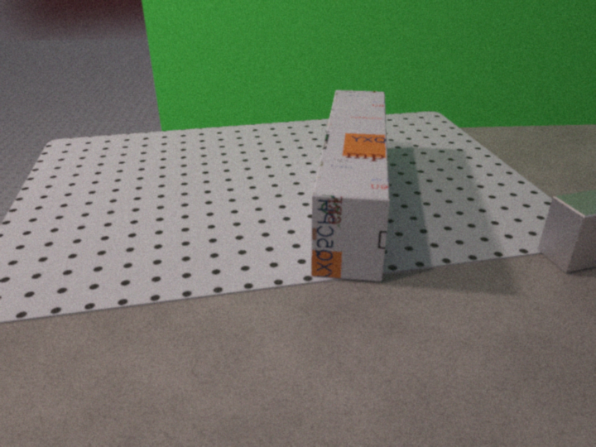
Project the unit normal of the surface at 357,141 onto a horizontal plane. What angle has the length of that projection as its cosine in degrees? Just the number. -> 90
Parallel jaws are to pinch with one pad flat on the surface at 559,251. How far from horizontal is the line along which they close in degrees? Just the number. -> 0
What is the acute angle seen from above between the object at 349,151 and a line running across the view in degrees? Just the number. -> 83
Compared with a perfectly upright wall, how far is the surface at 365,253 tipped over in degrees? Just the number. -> 0
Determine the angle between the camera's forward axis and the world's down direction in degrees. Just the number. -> 59
